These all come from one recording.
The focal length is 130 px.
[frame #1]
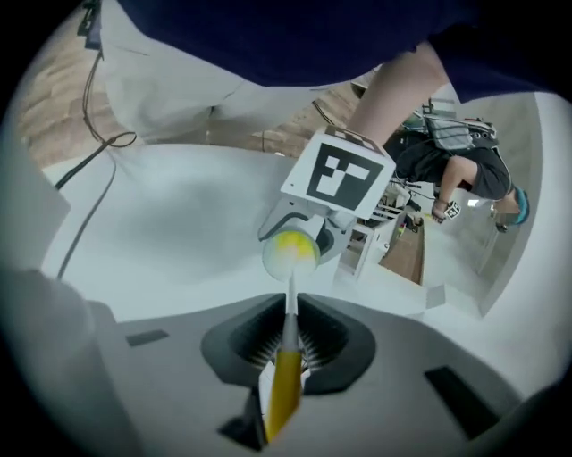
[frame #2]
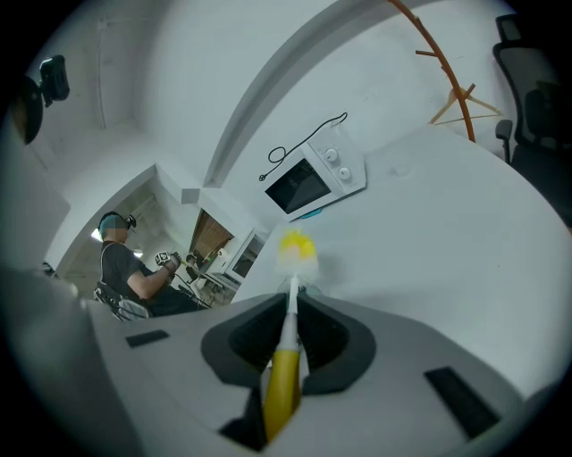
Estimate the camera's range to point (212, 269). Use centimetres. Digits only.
142.3

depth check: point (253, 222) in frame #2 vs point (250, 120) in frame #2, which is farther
point (253, 222) in frame #2

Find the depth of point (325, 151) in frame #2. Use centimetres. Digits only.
38.2

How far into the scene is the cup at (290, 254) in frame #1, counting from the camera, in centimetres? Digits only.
17.5

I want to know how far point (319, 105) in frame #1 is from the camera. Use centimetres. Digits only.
115.9

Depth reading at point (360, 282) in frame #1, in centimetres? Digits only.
130.8

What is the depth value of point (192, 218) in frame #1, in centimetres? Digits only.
21.3

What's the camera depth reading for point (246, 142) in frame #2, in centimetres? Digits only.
95.0

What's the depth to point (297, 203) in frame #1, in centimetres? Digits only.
17.2

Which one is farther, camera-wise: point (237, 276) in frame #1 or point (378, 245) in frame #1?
point (378, 245) in frame #1

